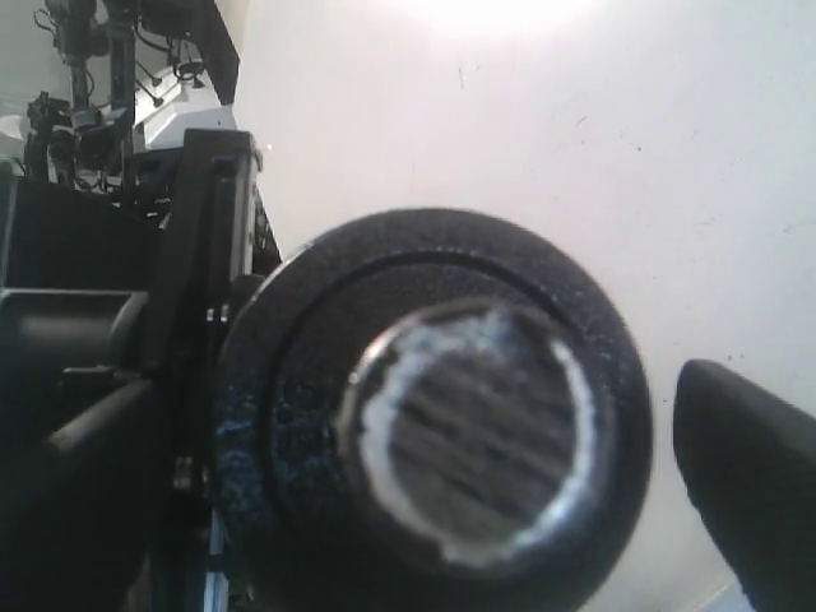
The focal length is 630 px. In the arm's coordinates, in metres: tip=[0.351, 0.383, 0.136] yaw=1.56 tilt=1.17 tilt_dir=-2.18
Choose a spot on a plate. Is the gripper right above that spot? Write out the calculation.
Plate: pixel (281, 422)
Going straight down, the gripper lands at: (790, 438)
Offset right in the picture ≈ 0.014 m (as if seen from straight overhead; perspective puts the point's pixel left of the landing spot)
Offset up in the picture ≈ 0.005 m
Picture right, in the arm's axes = (cos(yaw), sin(yaw)) = (cos(1.56), sin(1.56)) = (0.011, 1.000)
Picture up, in the arm's axes = (-sin(yaw), cos(yaw)) = (-1.000, 0.011)
Move = offset right × picture right + offset up × picture up = 0.014 × (0.011, 1.000) + 0.005 × (-1.000, 0.011) = (-0.005, 0.014) m
Goal = tip + move = (0.351, 0.383) + (-0.005, 0.014) = (0.346, 0.397) m
Length of the move = √((-0.005)² + 0.014²) = 0.015 m
Lined up (within 0.02 m)? 0.015 < 0.02, so yes
